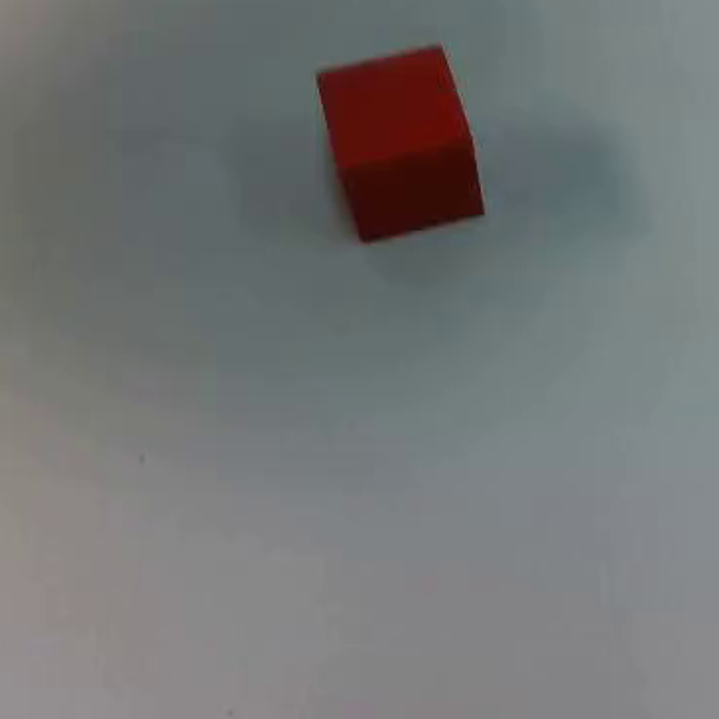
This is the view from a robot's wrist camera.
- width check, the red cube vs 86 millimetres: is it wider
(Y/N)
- N
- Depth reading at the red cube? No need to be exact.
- 427 millimetres
